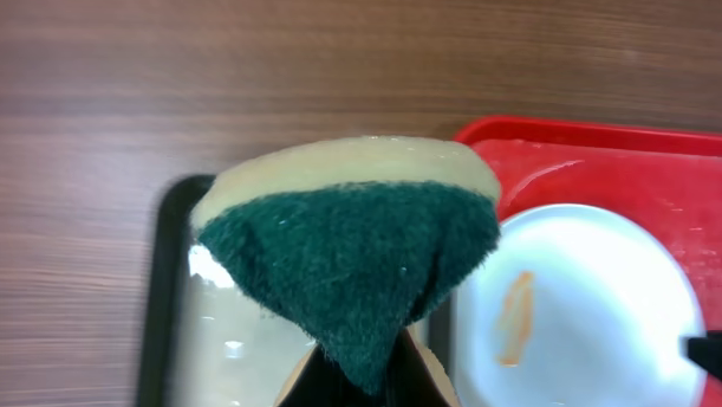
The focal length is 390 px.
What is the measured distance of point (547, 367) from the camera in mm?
274

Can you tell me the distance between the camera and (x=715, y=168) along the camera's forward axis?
0.996ft

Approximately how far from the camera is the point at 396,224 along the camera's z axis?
6.2cm

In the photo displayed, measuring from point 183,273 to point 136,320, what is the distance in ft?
0.152

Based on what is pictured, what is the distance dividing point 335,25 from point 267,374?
0.265m

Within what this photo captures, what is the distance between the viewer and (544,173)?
294mm

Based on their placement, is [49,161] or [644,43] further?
[644,43]

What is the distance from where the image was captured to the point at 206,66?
0.293m

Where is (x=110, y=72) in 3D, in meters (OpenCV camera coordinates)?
(-0.187, -0.098, 0.288)

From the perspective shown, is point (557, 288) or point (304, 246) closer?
point (304, 246)

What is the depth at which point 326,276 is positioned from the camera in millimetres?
63

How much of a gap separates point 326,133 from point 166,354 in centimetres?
18.6

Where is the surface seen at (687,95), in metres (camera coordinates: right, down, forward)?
(0.276, -0.091, 0.316)

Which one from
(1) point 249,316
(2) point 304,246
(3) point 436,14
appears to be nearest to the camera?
(2) point 304,246

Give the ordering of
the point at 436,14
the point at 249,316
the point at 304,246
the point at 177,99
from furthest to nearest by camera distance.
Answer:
the point at 436,14
the point at 177,99
the point at 249,316
the point at 304,246

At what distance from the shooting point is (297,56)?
299mm

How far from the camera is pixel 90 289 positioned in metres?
0.265

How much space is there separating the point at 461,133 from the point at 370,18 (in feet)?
0.394

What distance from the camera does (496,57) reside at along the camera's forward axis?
0.309 metres

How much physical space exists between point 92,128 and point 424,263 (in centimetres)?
30.6

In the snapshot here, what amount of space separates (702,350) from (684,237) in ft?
0.280

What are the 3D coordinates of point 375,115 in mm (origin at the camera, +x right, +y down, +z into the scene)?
(11, -68, 296)
